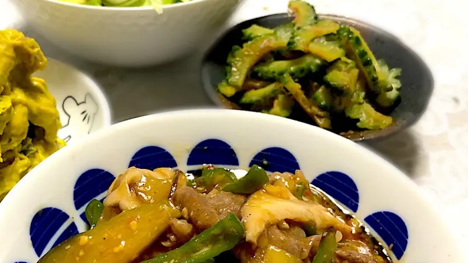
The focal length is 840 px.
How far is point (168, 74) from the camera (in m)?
0.483
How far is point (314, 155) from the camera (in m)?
0.365
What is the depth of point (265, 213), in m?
0.317
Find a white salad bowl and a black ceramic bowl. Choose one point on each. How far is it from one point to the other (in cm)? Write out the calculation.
White salad bowl: pixel (103, 22), depth ≈ 41.4 cm
Black ceramic bowl: pixel (379, 47), depth ≈ 44.7 cm
Offset in the image plane ≈ 14.5 cm
Depth offset = 44.7 - 41.4 = 3.3 cm
Total distance = sqrt(offset in the image plane^2 + depth offset^2) = sqrt(14.5^2 + 3.3^2) = 14.9 cm
